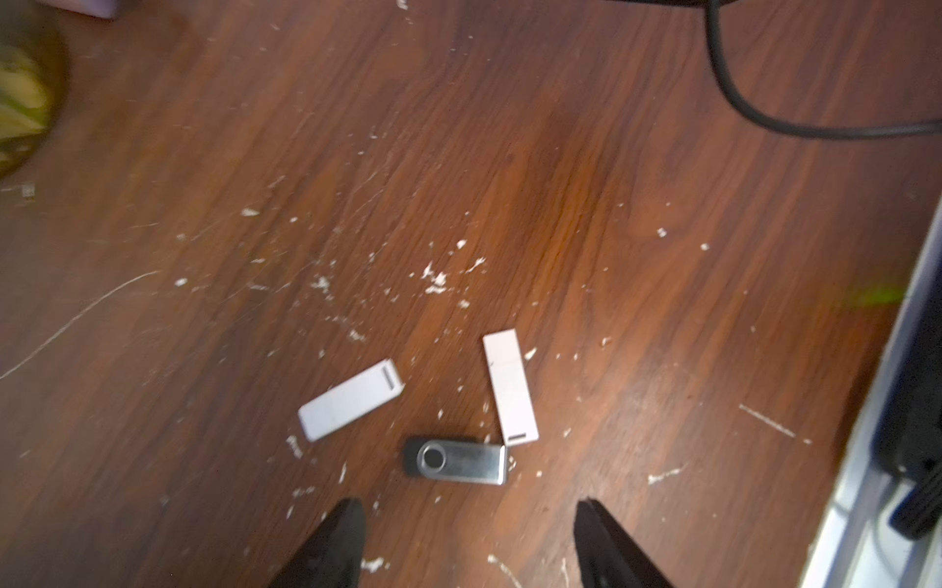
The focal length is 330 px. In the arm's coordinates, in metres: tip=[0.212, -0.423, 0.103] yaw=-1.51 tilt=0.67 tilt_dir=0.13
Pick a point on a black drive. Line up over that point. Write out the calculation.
Black drive: pixel (459, 461)
Where the gripper would land: (479, 447)
Offset right in the image: about -0.010 m
Offset up in the image: about -0.006 m
Image right, in the arm's axes = (cos(yaw), sin(yaw)) = (cos(-1.51), sin(-1.51)) = (0.061, -0.998)
Image up, in the arm's axes = (-sin(yaw), cos(yaw)) = (0.998, 0.061)
Move = offset right * image right + offset up * image up = -0.010 * (0.061, -0.998) + (-0.006) * (0.998, 0.061) = (-0.007, 0.010) m
New position = tip + move = (0.212, -0.423) + (-0.007, 0.010) = (0.205, -0.413) m
Length of the move = sqrt((-0.007)^2 + 0.010^2) = 0.012 m
Lined up before moving (within 0.02 m)? 0.012 < 0.02, so yes
